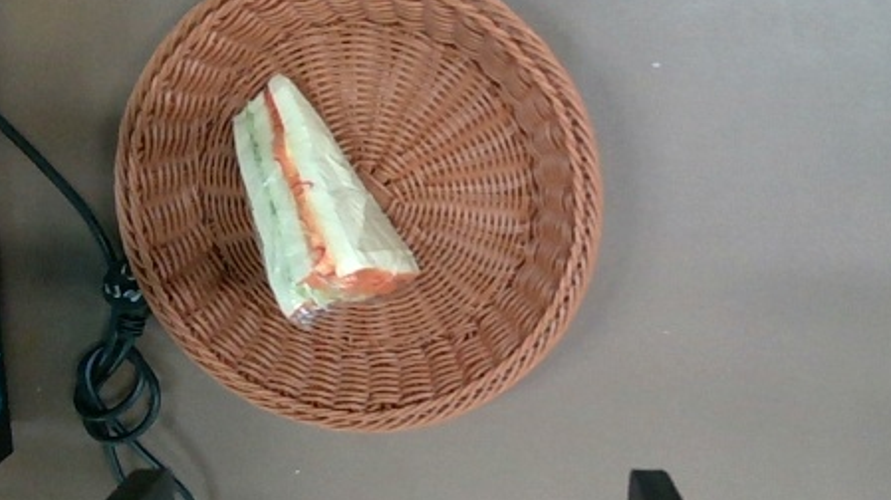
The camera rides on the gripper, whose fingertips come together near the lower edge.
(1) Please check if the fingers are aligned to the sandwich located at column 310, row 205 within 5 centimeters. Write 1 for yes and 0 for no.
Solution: 0
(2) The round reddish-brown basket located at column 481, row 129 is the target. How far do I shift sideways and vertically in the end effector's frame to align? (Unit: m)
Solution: Go 0.024 meters right and 0.065 meters up.
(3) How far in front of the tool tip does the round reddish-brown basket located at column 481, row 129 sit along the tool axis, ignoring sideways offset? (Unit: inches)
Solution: 13.2 inches forward.
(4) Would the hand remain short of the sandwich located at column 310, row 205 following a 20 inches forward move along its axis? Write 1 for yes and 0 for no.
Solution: 0
